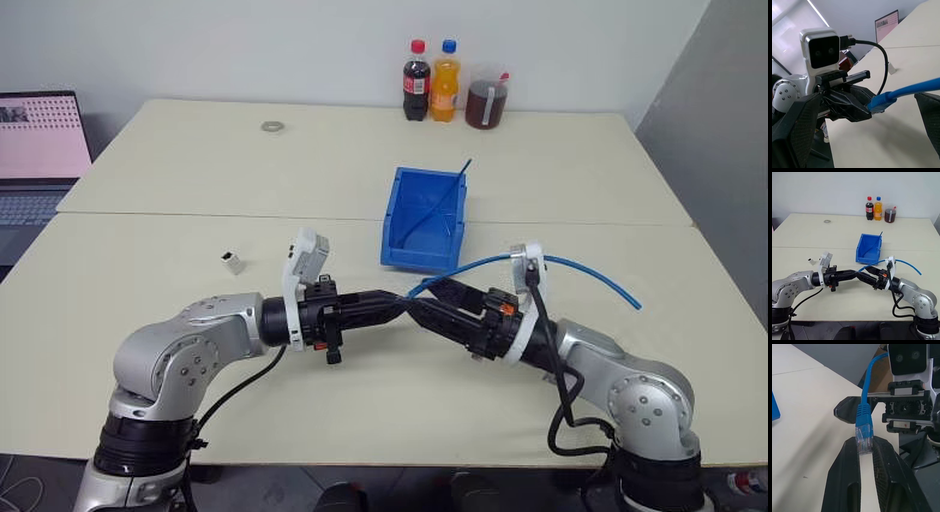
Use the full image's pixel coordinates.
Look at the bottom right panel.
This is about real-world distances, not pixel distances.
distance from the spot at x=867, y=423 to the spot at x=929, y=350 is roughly twelve centimetres
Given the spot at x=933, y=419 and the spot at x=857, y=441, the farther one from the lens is the spot at x=933, y=419.
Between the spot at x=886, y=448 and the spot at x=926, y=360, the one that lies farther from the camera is the spot at x=926, y=360.
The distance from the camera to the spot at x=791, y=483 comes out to eighteen centimetres.
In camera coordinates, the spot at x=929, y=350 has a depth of fifteen centimetres.
